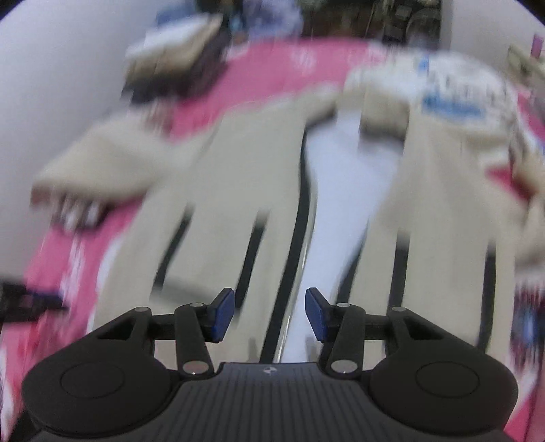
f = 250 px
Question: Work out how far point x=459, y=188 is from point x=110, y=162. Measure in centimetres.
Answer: About 54.4 centimetres.

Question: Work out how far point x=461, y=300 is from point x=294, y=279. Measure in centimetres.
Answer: About 18.4 centimetres.

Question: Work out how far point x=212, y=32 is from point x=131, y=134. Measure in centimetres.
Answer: About 37.1 centimetres.

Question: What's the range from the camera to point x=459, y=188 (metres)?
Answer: Depth: 0.258 metres.

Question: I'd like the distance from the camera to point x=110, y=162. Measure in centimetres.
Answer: 37.4 centimetres, roughly.

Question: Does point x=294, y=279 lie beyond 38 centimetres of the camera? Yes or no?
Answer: No.

